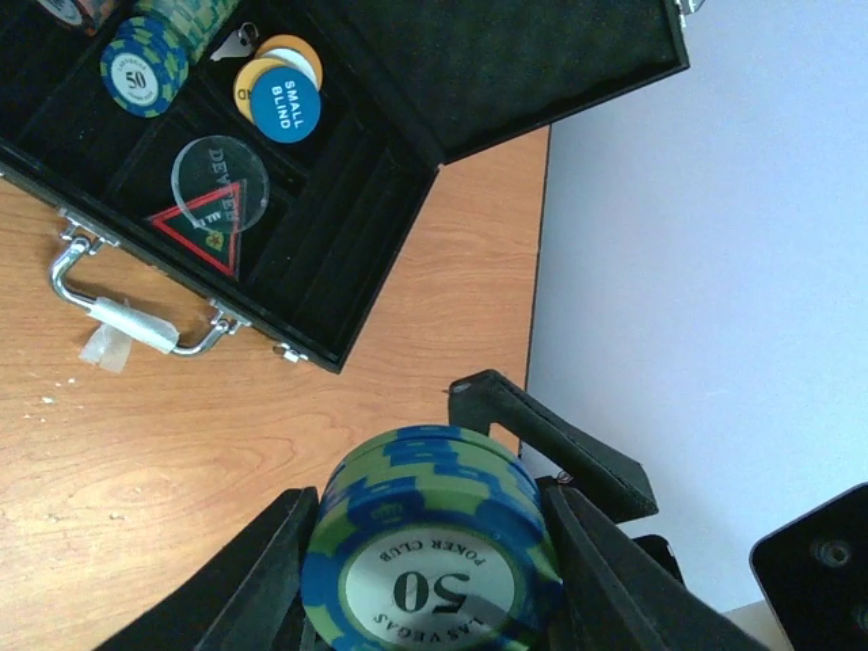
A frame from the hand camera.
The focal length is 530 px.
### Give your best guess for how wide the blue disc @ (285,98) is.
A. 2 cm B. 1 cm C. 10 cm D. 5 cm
D.

